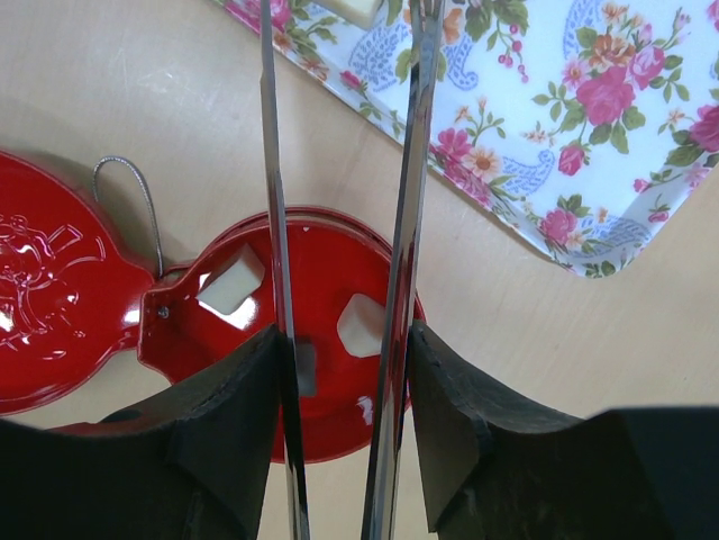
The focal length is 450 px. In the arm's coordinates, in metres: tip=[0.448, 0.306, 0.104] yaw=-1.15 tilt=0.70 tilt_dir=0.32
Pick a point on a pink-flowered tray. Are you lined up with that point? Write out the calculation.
Pink-flowered tray: at (575, 124)
Where the gripper would land if lowered vertically: (340, 292)
Error right in the picture ≈ 0.108 m
Error up in the picture ≈ 0.074 m
Picture right, in the arm's axes = (cos(yaw), sin(yaw)) = (cos(-1.15), sin(-1.15)) = (0.408, -0.913)
Picture up, in the arm's axes = (-sin(yaw), cos(yaw)) = (0.913, 0.408)
Move = error right × picture right + error up × picture up = 0.108 × (0.408, -0.913) + 0.074 × (0.913, 0.408) = (0.112, -0.068) m
Target = tip + move = (0.448, 0.306) + (0.112, -0.068) = (0.560, 0.238) m
Distance to move = √(0.112² + (-0.068)²) = 0.131 m
Lined up (within 0.02 m)? 0.131 ≥ 0.02, so no
